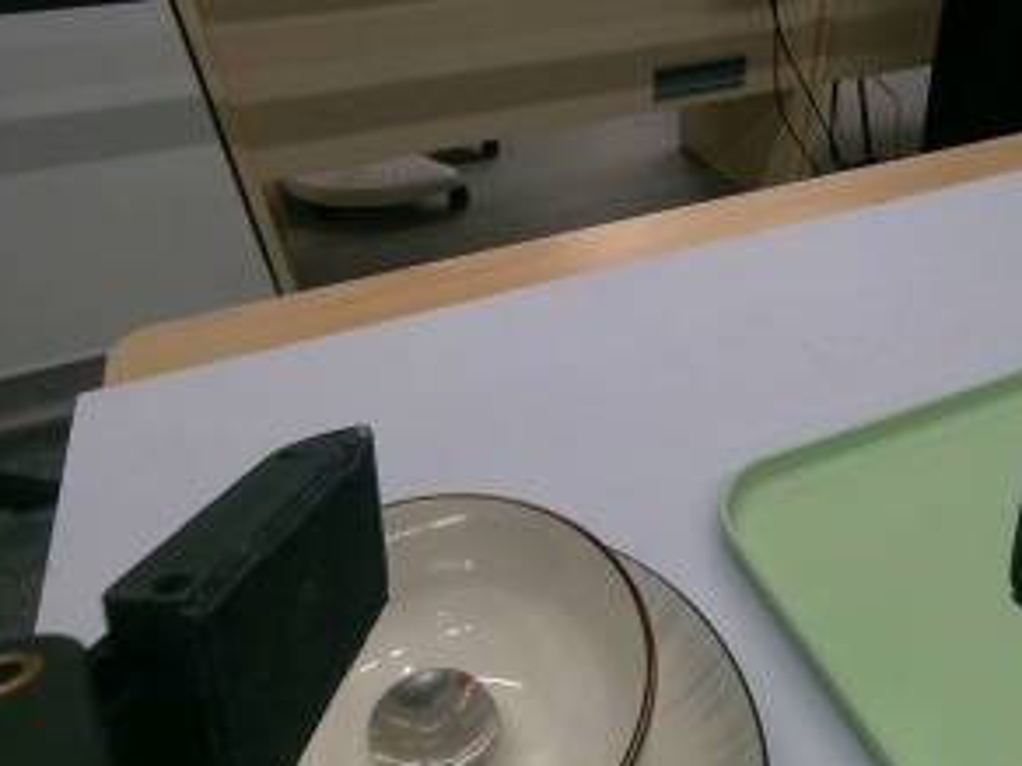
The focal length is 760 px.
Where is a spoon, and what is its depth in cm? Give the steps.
Position in the image: (435, 718)
Edge pixels: (377, 761), (496, 751)
Apparent size = sqrt((496 - 377)**2 + (761 - 751)**2) = 119 px
Physical size ~ 3.3 cm
Distance from the camera = focal length * physical size / apparent size = 760 * 3.3 / 119 = 21.1 cm
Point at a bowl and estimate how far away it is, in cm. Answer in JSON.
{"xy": [512, 596], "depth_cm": 23.2}
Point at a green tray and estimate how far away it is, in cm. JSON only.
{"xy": [869, 515], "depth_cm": 31.3}
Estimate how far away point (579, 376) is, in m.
0.393
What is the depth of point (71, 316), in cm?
128.1
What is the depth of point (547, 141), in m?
2.192
